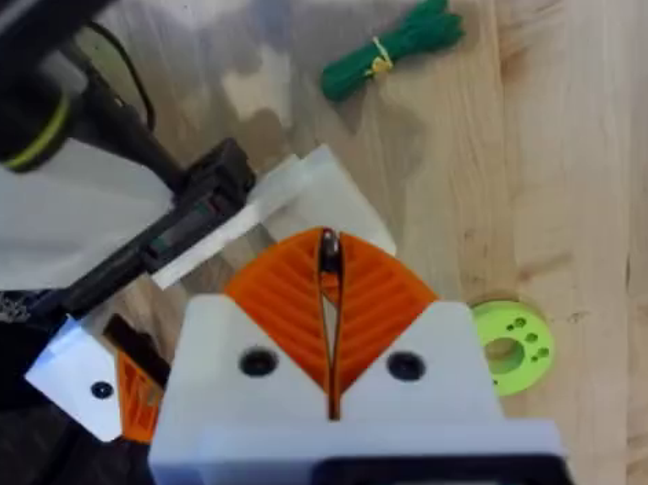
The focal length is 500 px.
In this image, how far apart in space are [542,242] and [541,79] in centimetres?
13.1

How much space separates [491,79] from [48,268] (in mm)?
317

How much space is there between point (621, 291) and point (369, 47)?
0.299 metres

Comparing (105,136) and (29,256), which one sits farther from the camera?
(105,136)

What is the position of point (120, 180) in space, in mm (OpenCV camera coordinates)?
(-67, -21, 166)

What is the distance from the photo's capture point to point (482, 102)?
0.371 metres

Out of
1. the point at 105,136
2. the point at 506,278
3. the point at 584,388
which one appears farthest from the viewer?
the point at 584,388

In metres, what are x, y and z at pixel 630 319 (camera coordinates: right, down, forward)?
(0.269, 0.068, 0.445)

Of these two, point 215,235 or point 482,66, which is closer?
point 215,235

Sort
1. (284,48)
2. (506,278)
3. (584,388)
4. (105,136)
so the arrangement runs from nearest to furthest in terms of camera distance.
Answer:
1. (105,136)
2. (284,48)
3. (506,278)
4. (584,388)

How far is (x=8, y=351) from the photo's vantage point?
1393mm

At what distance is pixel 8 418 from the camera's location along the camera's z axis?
5.196ft

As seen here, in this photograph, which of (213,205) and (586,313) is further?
(586,313)

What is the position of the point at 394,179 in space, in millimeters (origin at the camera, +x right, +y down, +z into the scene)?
(55, -50, 393)

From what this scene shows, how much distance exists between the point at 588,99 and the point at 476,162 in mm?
91

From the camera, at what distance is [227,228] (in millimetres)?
199

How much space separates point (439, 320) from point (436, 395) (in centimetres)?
3.0

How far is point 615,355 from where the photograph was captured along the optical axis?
1.506 ft

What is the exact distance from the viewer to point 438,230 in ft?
1.344

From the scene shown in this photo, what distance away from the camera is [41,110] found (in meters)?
0.089

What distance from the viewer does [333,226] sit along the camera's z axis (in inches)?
8.52

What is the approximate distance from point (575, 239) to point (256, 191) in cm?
31.2

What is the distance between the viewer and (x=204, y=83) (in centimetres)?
36.3
